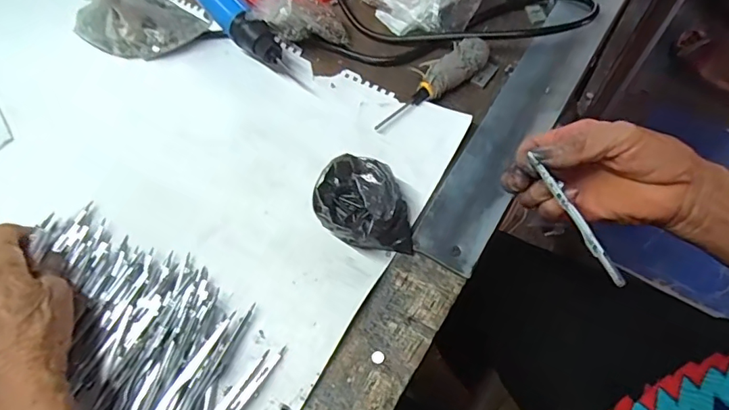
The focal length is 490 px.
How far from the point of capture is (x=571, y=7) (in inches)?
17.79

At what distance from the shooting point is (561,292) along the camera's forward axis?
533 mm

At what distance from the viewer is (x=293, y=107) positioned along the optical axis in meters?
0.440

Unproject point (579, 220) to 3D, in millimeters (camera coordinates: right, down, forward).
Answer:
(131, 10, 300)

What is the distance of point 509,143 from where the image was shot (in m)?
0.402

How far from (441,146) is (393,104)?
0.062 metres

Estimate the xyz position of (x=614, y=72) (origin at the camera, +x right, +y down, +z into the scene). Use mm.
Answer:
(425, -225, 840)

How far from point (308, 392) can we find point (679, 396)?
0.769ft

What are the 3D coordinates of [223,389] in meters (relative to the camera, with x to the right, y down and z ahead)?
(-0.095, 0.124, 0.332)

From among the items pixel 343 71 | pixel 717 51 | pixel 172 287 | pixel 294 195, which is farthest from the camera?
pixel 717 51

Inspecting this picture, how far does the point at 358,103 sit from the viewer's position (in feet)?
1.421

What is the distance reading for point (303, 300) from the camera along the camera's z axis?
0.353 m

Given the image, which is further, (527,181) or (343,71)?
(343,71)

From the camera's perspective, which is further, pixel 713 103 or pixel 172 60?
pixel 713 103

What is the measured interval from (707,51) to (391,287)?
4.163 ft

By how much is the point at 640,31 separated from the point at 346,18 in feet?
1.780

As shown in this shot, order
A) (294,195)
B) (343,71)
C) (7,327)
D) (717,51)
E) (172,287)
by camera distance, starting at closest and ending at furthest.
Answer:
(7,327) < (172,287) < (294,195) < (343,71) < (717,51)

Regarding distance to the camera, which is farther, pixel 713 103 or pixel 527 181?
pixel 713 103

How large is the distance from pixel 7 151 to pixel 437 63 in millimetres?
387

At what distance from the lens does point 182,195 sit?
403 millimetres

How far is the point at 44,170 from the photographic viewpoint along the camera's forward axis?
423 mm

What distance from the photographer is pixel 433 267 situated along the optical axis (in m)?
0.365

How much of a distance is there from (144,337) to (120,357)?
19mm
